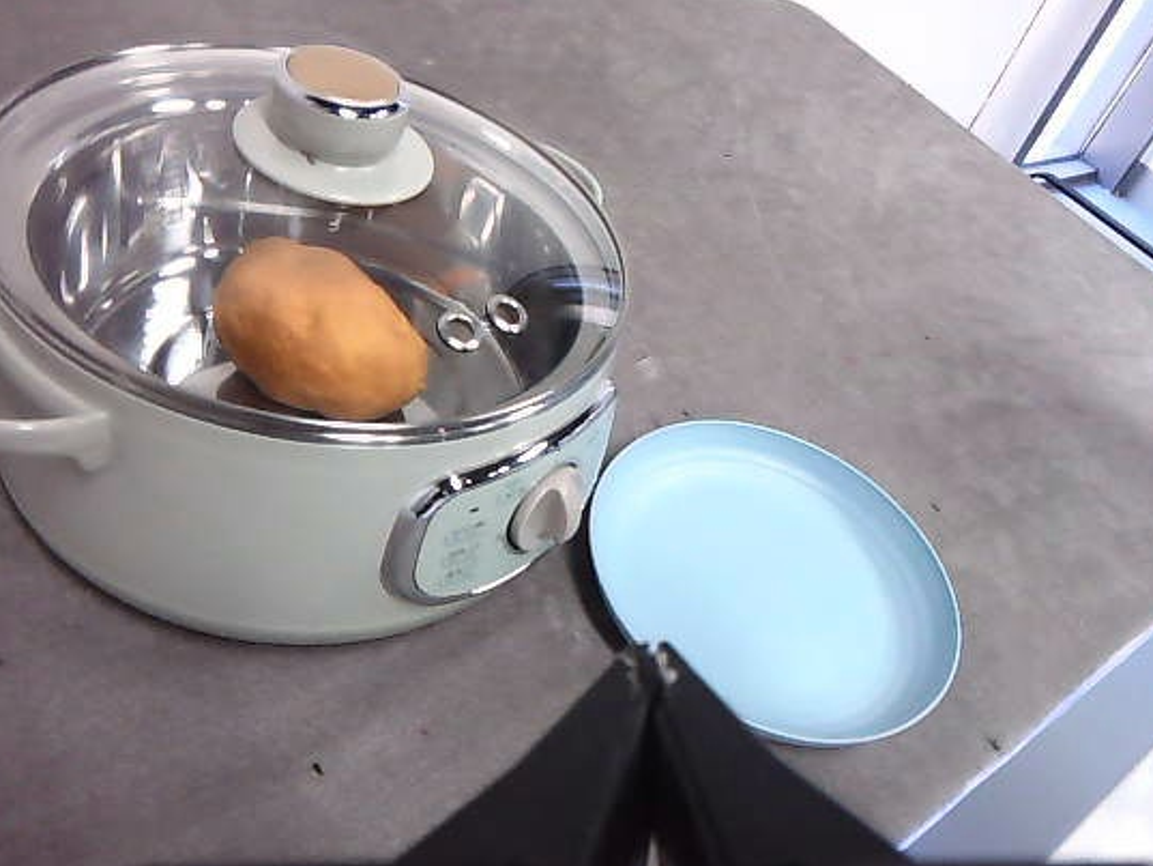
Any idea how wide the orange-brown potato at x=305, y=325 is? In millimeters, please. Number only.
84

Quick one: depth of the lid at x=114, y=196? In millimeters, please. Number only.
388

